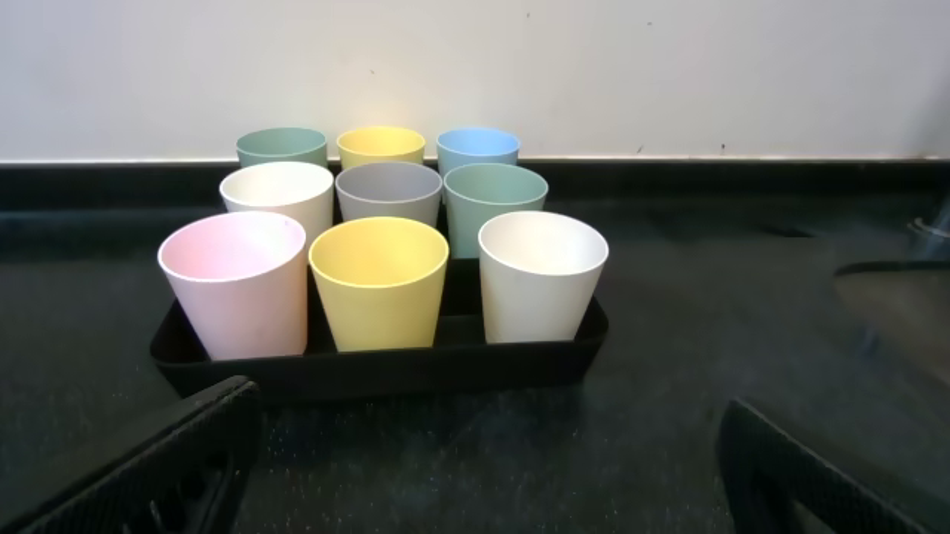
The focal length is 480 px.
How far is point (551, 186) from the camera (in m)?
0.500
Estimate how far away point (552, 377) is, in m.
0.295
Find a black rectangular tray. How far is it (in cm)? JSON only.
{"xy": [466, 364], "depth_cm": 27.6}
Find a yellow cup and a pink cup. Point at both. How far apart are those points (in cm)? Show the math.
Yellow cup: pixel (377, 254), depth ≈ 30.3 cm
Pink cup: pixel (232, 261), depth ≈ 28.5 cm
Gap across the image ≈ 8.4 cm
Depth gap = 30.3 - 28.5 = 1.8 cm
Total distance = sqrt(gap across the image^2 + depth gap^2) = sqrt(8.4^2 + 1.8^2) = 8.6 cm
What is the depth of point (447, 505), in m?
0.233
